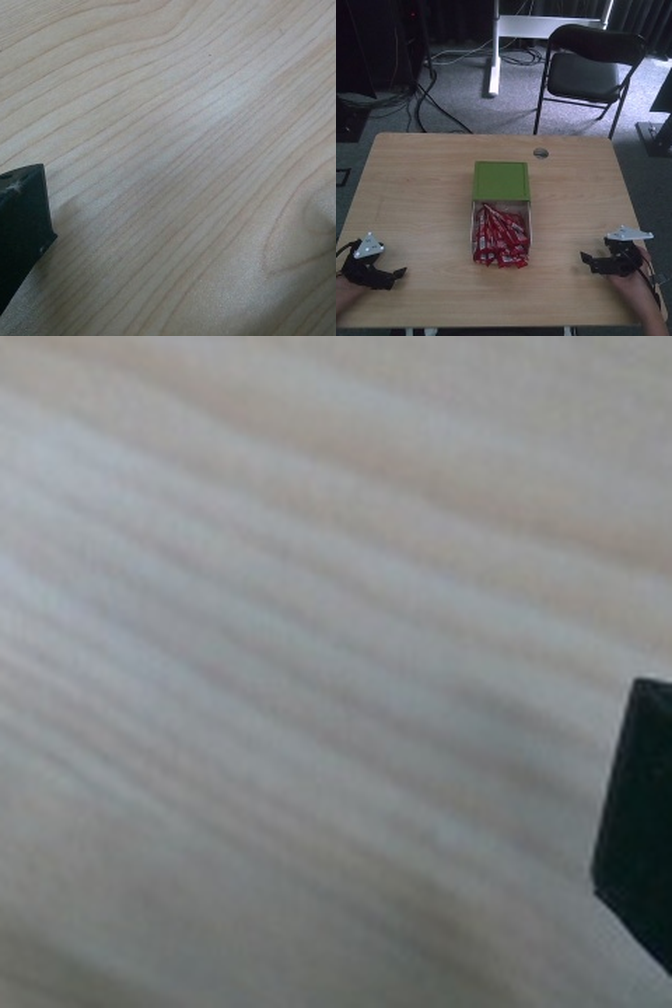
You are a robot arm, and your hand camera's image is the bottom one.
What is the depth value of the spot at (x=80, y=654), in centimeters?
It's 13.8 centimeters away.

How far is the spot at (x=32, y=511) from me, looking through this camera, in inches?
Around 5.9 inches.

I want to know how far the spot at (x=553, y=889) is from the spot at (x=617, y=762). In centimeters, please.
3.7 centimeters or so.

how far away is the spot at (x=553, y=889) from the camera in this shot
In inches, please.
The depth is 5.1 inches.

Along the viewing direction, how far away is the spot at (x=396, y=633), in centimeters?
It's about 14.6 centimeters away.

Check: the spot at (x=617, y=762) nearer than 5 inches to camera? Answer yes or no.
Yes.

